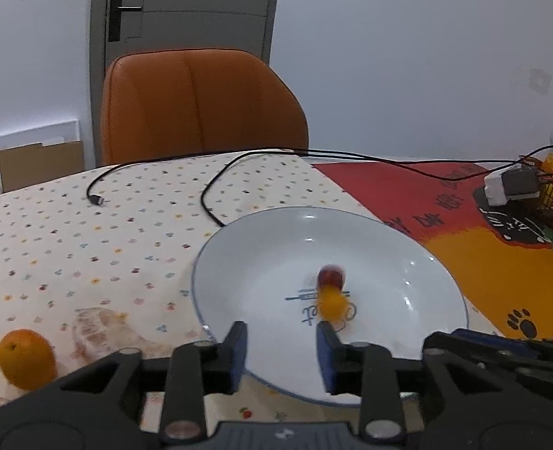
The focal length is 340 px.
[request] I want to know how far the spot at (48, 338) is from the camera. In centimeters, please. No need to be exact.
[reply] 20 cm
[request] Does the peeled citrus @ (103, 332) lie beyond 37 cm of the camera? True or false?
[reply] False
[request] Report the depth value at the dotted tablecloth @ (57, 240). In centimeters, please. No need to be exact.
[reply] 30 cm
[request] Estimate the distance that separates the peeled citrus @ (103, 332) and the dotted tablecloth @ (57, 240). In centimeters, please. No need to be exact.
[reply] 16 cm
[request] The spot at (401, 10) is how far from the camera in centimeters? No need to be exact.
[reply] 85 cm
